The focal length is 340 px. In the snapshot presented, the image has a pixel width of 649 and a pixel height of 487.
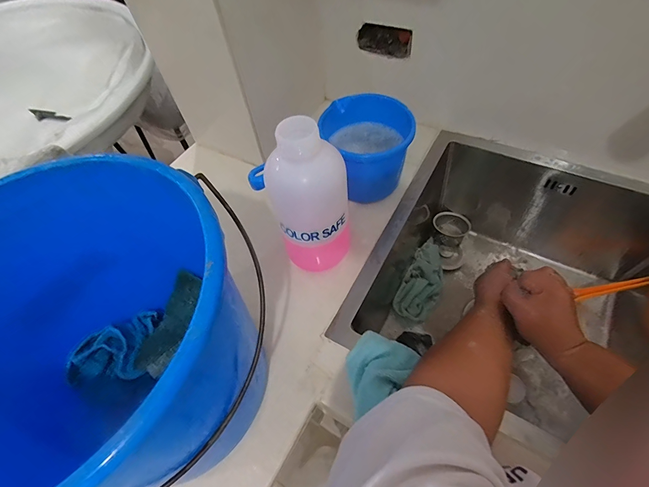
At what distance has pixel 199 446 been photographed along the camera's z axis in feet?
0.888

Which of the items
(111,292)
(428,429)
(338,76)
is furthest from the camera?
(338,76)

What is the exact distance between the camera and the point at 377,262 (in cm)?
49.9

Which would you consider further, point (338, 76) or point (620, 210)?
point (338, 76)

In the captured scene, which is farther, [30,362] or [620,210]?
[620,210]

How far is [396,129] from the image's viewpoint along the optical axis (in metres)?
0.543

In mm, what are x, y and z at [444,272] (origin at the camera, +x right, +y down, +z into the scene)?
(245, 59, 694)

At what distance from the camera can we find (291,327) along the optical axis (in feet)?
1.508

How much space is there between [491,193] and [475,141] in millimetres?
138

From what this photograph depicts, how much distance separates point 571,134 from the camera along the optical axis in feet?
1.817

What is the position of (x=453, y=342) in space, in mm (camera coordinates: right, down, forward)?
(141, 107, 370)

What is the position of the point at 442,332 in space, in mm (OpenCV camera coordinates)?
(226, 171, 649)

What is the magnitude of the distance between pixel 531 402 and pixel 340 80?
685mm

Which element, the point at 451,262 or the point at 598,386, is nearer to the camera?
the point at 598,386

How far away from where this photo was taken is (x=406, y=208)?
540mm

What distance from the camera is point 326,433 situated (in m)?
0.570

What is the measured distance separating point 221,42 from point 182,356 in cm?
42.6

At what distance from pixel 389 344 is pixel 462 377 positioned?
0.108 metres

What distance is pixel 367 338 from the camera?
1.434ft

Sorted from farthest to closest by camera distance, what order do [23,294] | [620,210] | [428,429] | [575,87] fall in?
[620,210], [575,87], [23,294], [428,429]

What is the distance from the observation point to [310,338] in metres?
0.447

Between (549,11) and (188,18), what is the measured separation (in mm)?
492
